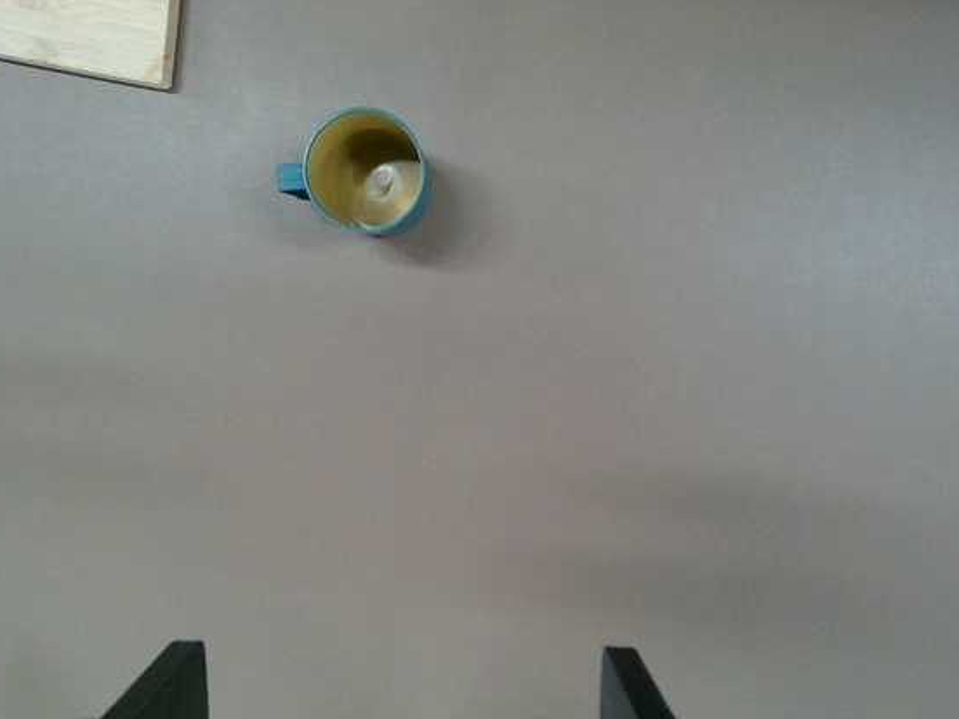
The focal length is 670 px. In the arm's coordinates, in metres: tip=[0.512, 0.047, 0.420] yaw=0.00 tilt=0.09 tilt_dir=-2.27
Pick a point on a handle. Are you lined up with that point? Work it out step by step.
Handle: at (289, 174)
Where the gripper would land: (465, 395)
Gap right in the image ≈ -0.120 m
Gap up in the image ≈ 0.171 m
Image right, in the arm's axes = (cos(yaw), sin(yaw)) = (cos(0.00), sin(0.00)) = (1.000, 0.000)
Image up, in the arm's axes = (-sin(yaw), cos(yaw)) = (0.000, 1.000)
Move = gap right × image right + gap up × image up = -0.120 × (1.000, 0.000) + 0.171 × (0.000, 1.000) = (-0.120, 0.171) m
Target = tip + move = (0.512, 0.047) + (-0.120, 0.171) = (0.392, 0.218) m
Length of the move = √((-0.120)² + 0.171²) = 0.209 m
Lined up (within 0.02 m)? 0.209 ≥ 0.02, so no
